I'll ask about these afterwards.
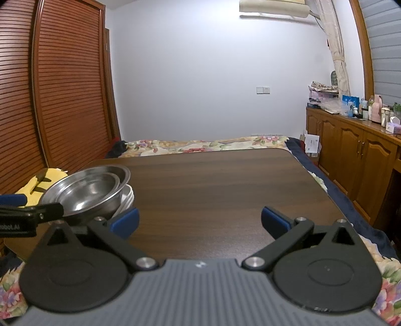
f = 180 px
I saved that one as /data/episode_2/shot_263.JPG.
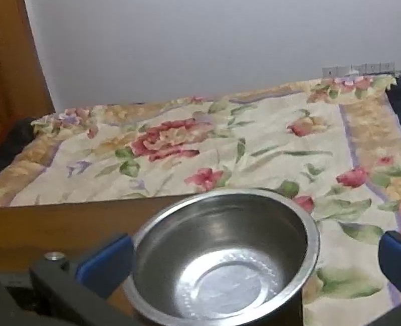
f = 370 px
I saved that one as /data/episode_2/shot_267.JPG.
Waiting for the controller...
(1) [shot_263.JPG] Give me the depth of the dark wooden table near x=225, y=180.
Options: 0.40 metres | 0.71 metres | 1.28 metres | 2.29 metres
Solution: 0.40 metres
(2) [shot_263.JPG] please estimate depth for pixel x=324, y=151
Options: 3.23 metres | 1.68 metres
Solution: 1.68 metres
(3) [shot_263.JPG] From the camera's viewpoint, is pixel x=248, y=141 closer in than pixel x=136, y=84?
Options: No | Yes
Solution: Yes
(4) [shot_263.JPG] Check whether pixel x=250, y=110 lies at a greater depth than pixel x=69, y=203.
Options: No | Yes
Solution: Yes
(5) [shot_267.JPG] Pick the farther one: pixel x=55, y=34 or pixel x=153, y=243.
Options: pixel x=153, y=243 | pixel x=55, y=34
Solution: pixel x=55, y=34
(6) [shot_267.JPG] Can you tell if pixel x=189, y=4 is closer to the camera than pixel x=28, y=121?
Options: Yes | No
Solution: No
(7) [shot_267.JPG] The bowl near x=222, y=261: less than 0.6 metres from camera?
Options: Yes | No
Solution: Yes
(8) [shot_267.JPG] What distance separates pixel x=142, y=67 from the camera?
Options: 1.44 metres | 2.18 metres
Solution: 2.18 metres
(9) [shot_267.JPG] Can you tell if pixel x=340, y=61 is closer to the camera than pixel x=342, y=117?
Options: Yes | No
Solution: No
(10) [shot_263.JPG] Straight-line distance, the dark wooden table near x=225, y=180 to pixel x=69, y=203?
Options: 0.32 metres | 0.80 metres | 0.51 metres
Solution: 0.32 metres
